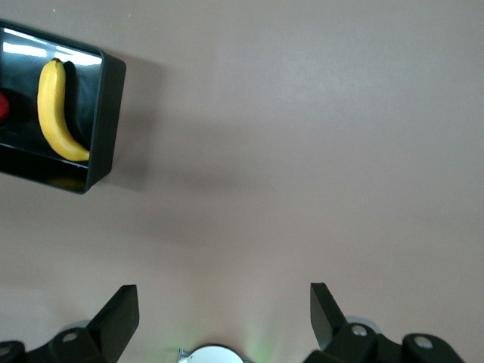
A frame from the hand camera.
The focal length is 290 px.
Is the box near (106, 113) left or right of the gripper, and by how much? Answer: 22.0 centimeters left.
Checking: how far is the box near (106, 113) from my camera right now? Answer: 49.6 centimeters.
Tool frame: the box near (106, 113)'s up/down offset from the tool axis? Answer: 13.8 centimeters up.
